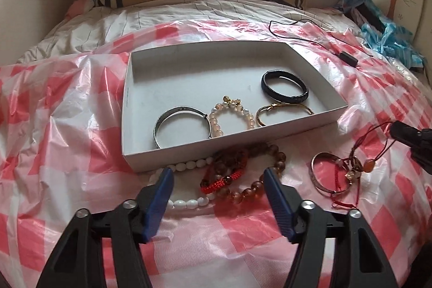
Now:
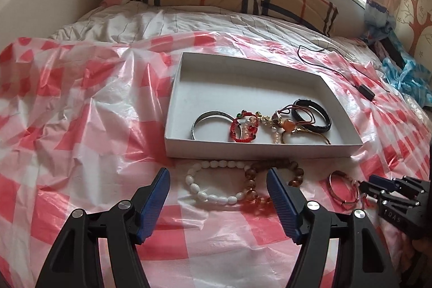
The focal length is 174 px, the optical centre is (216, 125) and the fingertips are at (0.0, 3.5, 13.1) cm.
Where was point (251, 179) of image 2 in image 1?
[222, 174]
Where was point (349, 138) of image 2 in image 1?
[331, 102]
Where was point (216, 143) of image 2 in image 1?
[180, 146]
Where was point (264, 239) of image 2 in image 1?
[244, 244]
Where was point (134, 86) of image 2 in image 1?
[92, 93]
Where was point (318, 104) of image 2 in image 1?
[290, 73]
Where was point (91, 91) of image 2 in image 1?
[53, 108]
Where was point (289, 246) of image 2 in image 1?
[275, 248]
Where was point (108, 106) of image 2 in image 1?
[68, 120]
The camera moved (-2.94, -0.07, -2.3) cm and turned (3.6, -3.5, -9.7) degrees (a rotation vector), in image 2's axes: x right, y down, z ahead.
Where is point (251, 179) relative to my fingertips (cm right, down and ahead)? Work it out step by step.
In image 1: (222, 174)
Lens distortion: small
Without the rotation = (222, 174) rotated by (-3.6, 3.5, 9.7) degrees = (223, 187)
Parallax in x = 223 - 251 = -28 px
Pixels from centre = 223 - 216 = 7 px
Depth = (focal length × move right - pixels from centre × move ahead) / parallax = (174 × (-2.94) - 7 × (-2.3)) / (-28) = (-511.56 - (-16.1)) / (-28) = -495.46 / (-28) = 17.7 cm
Right of the camera ≈ 3.7 cm
Down from the camera ≈ 5.7 cm
From the fingertips = (right, down, depth) - fingertips = (3.7, 5.7, 17.7) - (0.0, 3.5, 13.1) = (3.7, 2.2, 4.6) cm
Between the fingers? no
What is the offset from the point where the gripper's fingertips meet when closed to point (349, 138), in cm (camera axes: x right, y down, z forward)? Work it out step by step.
In image 1: (331, 102)
Lens distortion: too large to triangulate
Estimated depth ≈ 23.4 cm
Right of the camera ≈ 22.7 cm
Down from the camera ≈ 2.2 cm
From the fingertips = (right, down, depth) - fingertips = (22.7, 2.2, 23.4) - (0.0, 3.5, 13.1) = (22.7, -1.3, 10.3) cm
Between the fingers? no
